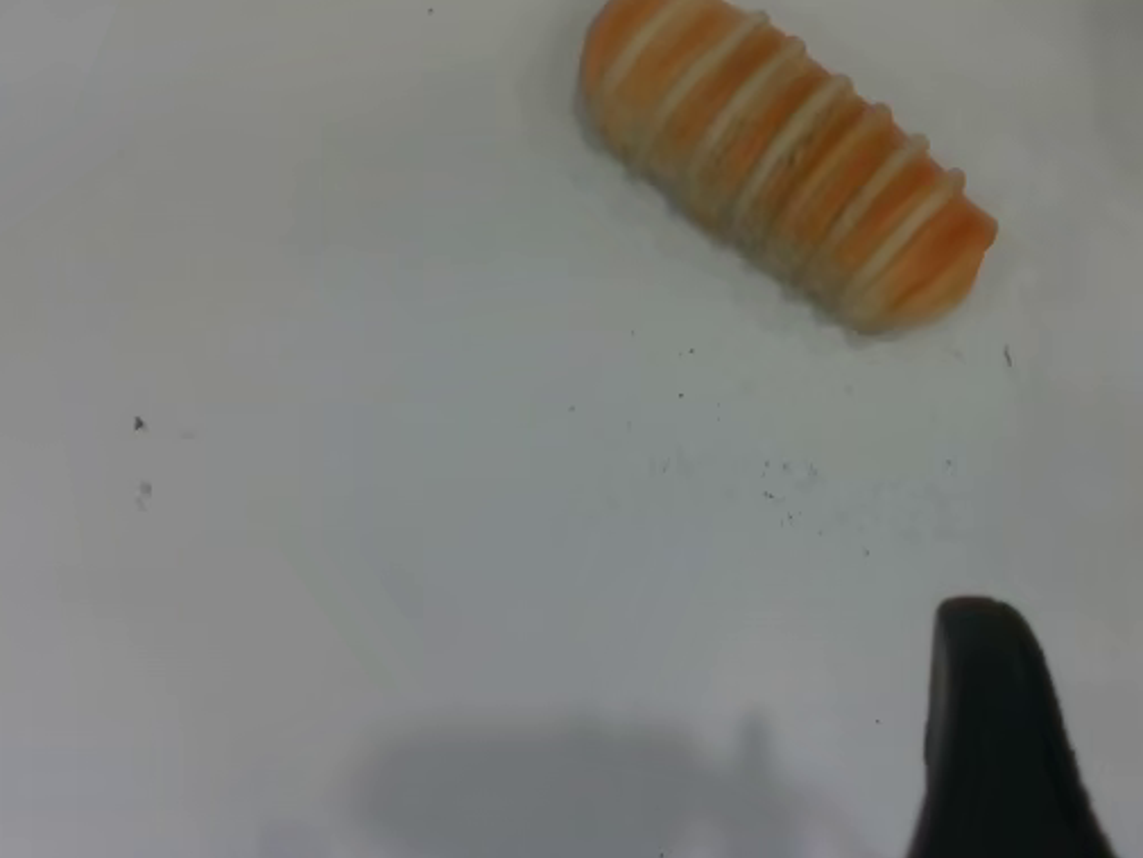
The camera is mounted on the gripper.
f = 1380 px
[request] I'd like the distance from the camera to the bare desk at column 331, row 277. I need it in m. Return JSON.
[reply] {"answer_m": 0.436}
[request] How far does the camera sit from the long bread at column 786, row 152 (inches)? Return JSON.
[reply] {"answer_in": 16.4}
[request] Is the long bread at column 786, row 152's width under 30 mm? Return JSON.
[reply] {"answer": false}
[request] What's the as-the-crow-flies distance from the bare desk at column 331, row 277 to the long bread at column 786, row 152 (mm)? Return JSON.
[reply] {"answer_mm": 148}
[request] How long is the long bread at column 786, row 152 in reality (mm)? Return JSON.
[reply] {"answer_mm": 144}
